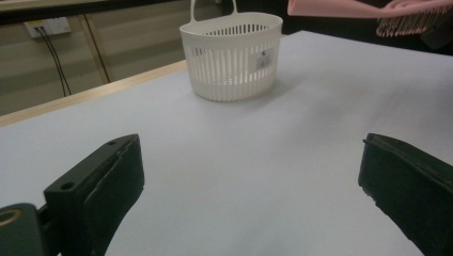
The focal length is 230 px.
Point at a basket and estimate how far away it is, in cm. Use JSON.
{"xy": [232, 59], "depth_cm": 30.8}
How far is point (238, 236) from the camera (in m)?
0.184
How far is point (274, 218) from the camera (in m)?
0.195
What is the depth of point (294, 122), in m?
0.305
